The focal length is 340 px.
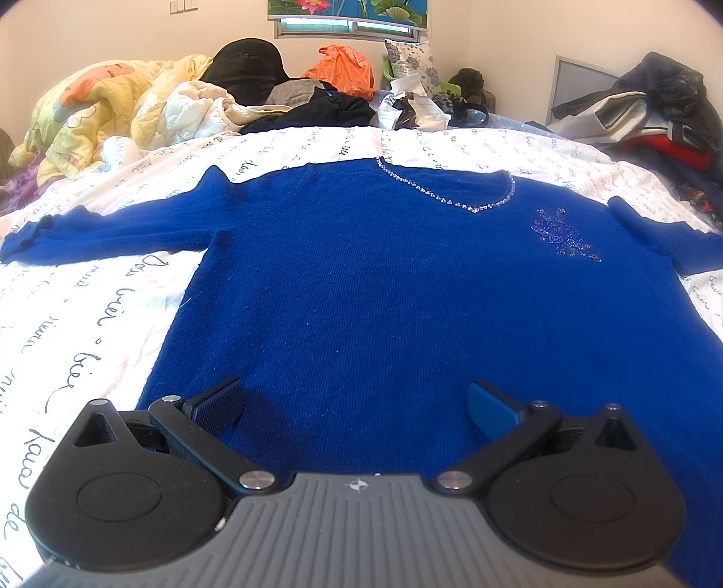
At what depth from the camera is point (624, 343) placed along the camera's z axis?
0.166 m

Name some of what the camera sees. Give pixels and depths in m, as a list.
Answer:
- bed (68, 317): 0.179 m
- blue sweater (384, 290): 0.200 m

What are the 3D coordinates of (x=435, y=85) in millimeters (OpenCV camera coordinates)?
(569, -1588, 2032)

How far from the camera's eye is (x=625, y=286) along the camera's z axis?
211mm

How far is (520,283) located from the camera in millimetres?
210

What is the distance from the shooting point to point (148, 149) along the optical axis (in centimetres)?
58.8

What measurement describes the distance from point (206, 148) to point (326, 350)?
53.0 cm

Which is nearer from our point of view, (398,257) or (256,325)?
(256,325)

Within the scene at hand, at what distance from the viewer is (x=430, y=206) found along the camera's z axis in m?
0.304

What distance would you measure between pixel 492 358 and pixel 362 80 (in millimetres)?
1465

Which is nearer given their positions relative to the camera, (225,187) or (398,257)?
(398,257)

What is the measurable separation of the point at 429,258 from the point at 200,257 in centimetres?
16.8

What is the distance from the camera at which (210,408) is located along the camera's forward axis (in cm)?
10.6

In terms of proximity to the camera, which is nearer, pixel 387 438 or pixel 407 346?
pixel 387 438

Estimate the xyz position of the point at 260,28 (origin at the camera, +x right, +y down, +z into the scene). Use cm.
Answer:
(-59.3, -168.5, 147.8)

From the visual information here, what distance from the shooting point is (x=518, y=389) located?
14.6cm

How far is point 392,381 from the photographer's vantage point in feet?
0.496

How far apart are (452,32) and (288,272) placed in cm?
295.9
